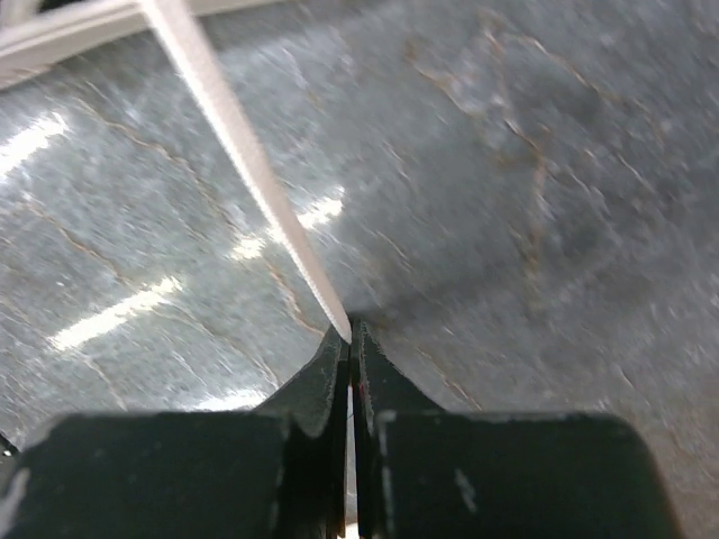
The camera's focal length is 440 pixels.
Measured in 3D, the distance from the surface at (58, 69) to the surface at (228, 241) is 69 mm.
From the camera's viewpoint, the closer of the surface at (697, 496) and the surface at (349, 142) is the surface at (349, 142).
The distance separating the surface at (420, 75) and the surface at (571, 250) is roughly 67 mm.
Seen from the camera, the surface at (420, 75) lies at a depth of 115 mm.
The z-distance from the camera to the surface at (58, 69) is 127 mm.
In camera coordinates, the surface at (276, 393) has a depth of 88 mm.
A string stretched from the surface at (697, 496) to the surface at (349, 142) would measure 183 mm.
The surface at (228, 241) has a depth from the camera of 144 mm.
